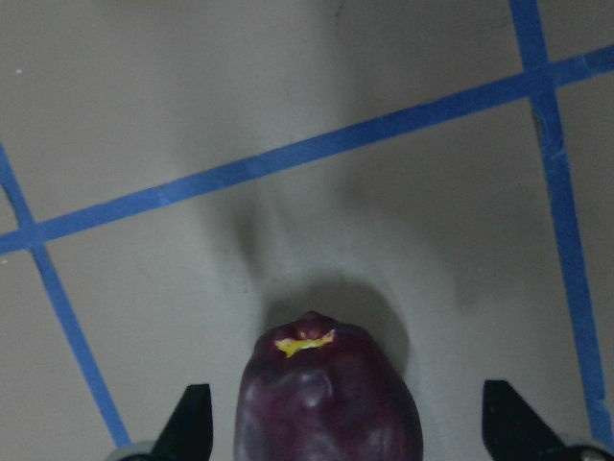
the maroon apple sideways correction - 0.8 cm to the left.
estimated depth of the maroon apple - 16.3 cm.
